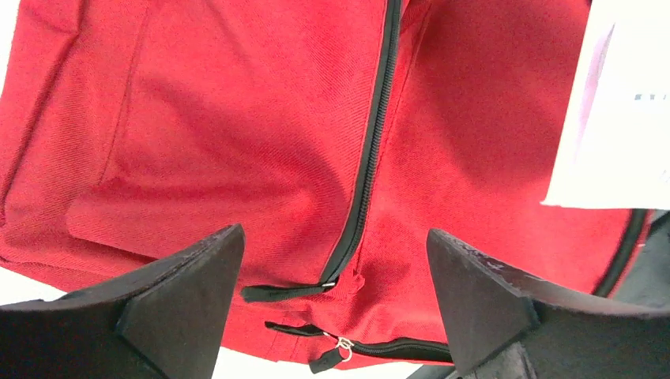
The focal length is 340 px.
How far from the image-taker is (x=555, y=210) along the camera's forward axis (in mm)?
225

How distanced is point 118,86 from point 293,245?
0.501ft

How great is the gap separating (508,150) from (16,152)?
306mm

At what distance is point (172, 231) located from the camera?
0.595 feet

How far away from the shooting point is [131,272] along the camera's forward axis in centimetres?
9.5

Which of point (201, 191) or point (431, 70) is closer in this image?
point (201, 191)

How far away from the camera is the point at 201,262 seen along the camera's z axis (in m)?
0.11

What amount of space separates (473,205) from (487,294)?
155mm

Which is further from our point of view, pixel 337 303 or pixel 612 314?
pixel 337 303

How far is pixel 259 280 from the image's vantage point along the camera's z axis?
0.624ft

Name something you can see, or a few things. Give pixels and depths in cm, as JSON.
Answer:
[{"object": "closed black zipper", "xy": [367, 174], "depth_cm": 15.7}]

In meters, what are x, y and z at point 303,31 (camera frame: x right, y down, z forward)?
(-0.016, -0.075, 0.158)

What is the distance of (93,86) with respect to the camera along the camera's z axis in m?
0.21

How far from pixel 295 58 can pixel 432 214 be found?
144 millimetres

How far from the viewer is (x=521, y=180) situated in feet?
0.74

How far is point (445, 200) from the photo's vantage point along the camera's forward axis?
241 millimetres

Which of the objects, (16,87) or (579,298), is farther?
(16,87)

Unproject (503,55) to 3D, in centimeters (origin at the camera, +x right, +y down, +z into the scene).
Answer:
(10.8, -8.9, 21.9)
